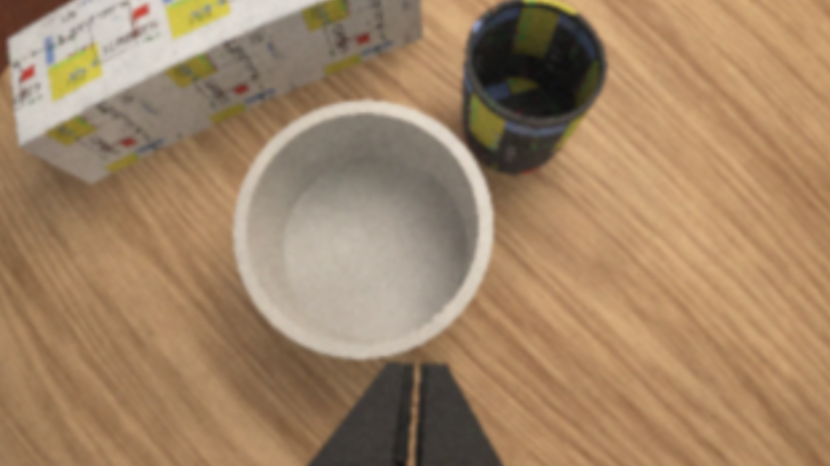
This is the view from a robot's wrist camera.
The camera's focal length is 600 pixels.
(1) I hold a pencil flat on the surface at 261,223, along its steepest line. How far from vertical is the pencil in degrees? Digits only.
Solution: 2
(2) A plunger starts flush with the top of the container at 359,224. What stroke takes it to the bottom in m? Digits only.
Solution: 0.047
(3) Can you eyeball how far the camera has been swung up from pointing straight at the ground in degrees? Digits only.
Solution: 10
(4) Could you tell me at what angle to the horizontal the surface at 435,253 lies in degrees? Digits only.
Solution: 0
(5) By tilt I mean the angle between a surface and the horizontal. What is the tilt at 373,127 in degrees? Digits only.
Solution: 88
